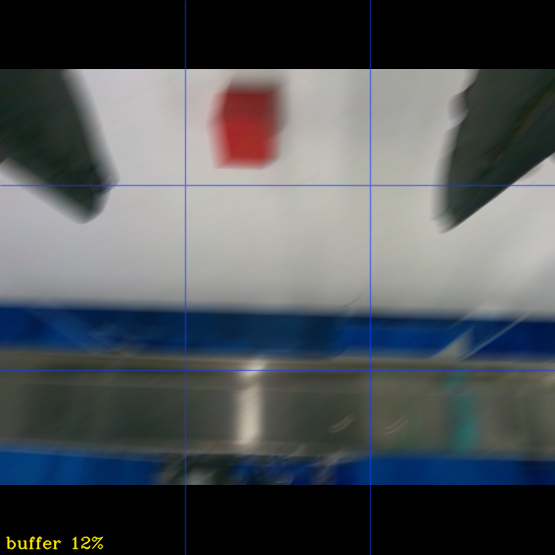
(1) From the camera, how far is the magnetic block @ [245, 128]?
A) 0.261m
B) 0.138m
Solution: A)
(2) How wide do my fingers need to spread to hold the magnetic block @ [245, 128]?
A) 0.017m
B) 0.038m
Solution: B)
